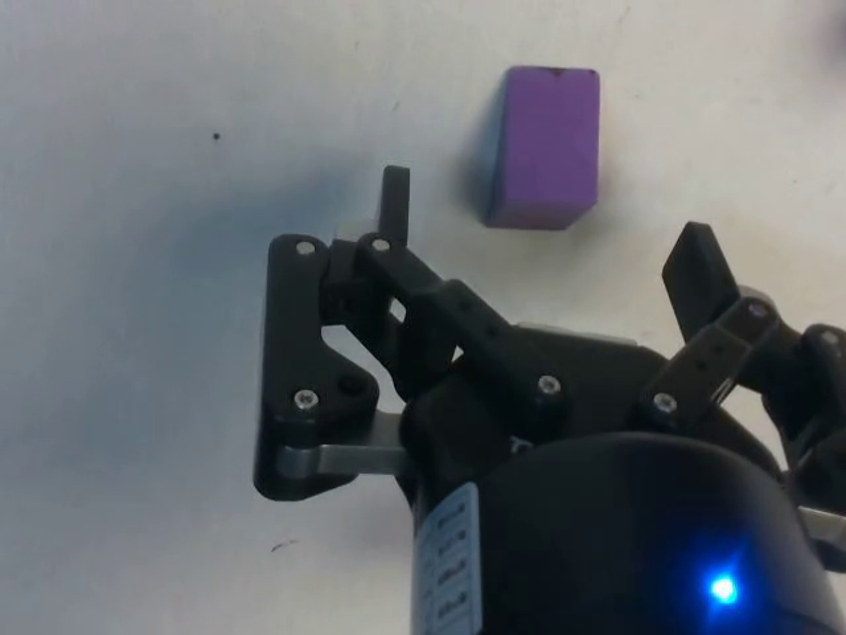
The physical length of the block comes to roughly 5 cm.
The true width of the block is 3 cm.
